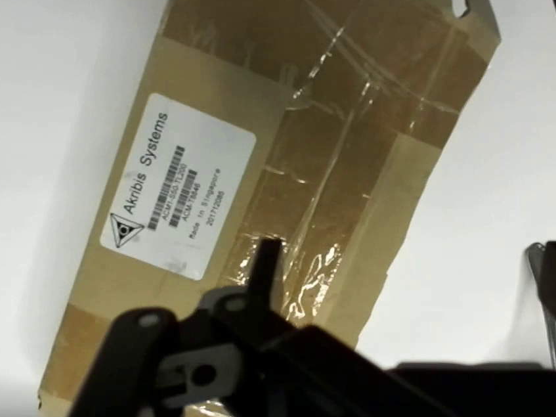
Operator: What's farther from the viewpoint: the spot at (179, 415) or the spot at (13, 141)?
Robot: I think the spot at (13, 141).
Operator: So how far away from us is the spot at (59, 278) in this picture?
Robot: Approximately 29.4 centimeters.
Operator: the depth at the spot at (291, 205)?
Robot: Roughly 23.0 centimeters from the viewpoint.
